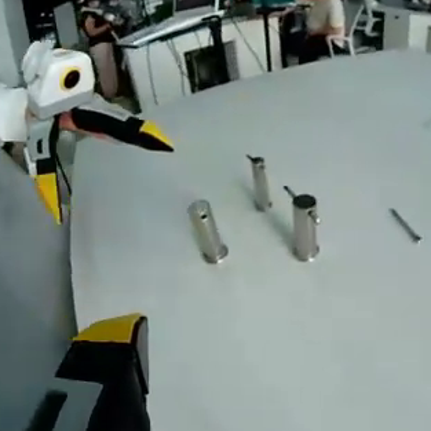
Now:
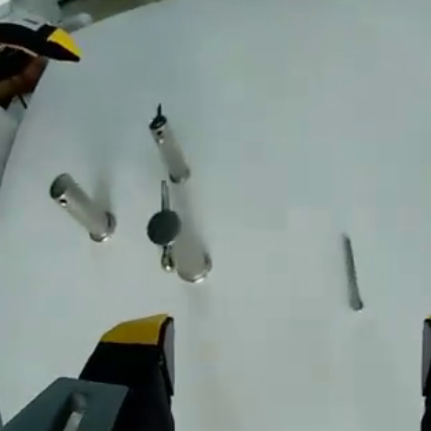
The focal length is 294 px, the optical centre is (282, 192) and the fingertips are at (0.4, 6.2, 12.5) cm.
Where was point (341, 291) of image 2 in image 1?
[404, 235]
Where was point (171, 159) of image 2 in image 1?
[264, 189]
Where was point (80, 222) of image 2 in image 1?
[202, 246]
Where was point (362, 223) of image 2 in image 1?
[397, 198]
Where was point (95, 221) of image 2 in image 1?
[216, 243]
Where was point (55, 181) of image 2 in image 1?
[192, 204]
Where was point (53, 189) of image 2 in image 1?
[192, 211]
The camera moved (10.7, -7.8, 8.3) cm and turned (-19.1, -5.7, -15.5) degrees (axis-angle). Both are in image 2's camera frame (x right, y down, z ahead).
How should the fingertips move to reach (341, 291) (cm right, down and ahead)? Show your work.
Match in image 1: (404, 235)
Lens distortion: large, but it mostly cancels out here
Corrected for the turn = (404, 235) rotated by (19.1, 5.7, 15.5) degrees = (435, 173)
Shift in y = 173 − 291 = -118 px
Pixels from centre = 173 − 192 = -19 px
Depth = (focal length × move down − pixels from centre × move ahead) / shift = (294 × (-7.8) − (-19) × 8.3) / (-118) = (-2293.2 − (-157.7)) / (-118) = -2135.5 / (-118) = 18.1 cm
Right of the camera ≈ 3.9 cm
Down from the camera ≈ 6.4 cm
From the fingertips = (right, down, depth) − fingertips = (3.9, 6.4, 18.1) − (0.4, 6.2, 12.5) = (3.5, 0.2, 5.6) cm
Would closing now pinch that exact spot? no
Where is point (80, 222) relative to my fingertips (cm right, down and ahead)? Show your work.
Match in image 1: (202, 246)
Lens distortion: too large to triangulate
Depth by eye ≈ 17.1 cm
Right of the camera ≈ -14.3 cm
Down from the camera ≈ 2.1 cm
From the fingertips = (right, down, depth) − fingertips = (-14.3, 2.1, 17.1) − (0.4, 6.2, 12.5) = (-14.7, -4.1, 4.6) cm
Would closing now pinch that exact spot? no
